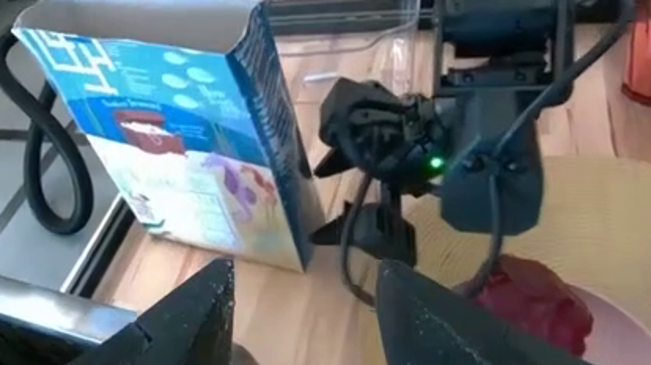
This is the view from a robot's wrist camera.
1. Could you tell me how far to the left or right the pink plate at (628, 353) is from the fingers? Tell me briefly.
Something like 10.0 inches to the right.
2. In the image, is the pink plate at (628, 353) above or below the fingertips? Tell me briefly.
In the image, the pink plate at (628, 353) is below the fingertips.
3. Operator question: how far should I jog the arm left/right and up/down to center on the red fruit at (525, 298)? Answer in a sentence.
Jog 6.8 inches to the right and 5.3 inches down.
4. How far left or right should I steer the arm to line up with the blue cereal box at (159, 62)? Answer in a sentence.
My estimate is 3.4 inches to the left.
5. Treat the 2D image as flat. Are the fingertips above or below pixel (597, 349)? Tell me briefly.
The fingertips appear above pixel (597, 349) in the 2D image.
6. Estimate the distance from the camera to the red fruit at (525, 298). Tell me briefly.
Close to 14.0 inches.
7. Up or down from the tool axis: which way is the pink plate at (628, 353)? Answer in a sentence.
For pointing at the pink plate at (628, 353), the required vertical shift in the gripper's frame is down.
